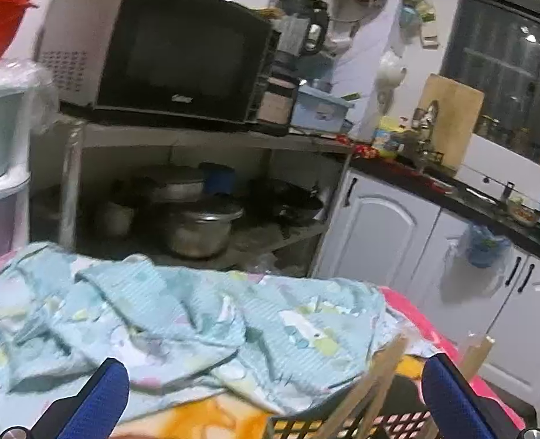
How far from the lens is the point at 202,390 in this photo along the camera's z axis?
36.4cm

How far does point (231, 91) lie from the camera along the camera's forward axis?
0.76m

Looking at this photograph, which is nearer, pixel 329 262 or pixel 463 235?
pixel 463 235

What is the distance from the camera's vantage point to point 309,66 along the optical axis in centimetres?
127.6

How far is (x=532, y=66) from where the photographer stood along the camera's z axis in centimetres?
152.1

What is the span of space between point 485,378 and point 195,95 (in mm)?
1529

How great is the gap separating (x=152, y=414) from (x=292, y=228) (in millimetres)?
1092

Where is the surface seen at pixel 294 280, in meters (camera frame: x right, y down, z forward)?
(0.046, 0.114, 0.669)

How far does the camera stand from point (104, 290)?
41.6 centimetres

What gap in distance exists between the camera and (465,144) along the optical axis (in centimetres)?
165.9

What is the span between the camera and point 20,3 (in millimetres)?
375

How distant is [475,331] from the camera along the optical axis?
1.27 meters

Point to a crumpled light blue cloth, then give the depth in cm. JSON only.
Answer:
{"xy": [154, 332], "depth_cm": 37.9}

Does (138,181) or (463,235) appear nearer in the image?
(138,181)

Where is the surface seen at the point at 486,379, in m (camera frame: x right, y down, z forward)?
(0.949, 0.662, 1.254)

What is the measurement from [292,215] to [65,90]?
3.079 ft

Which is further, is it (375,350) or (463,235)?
(463,235)

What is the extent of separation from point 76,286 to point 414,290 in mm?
1318
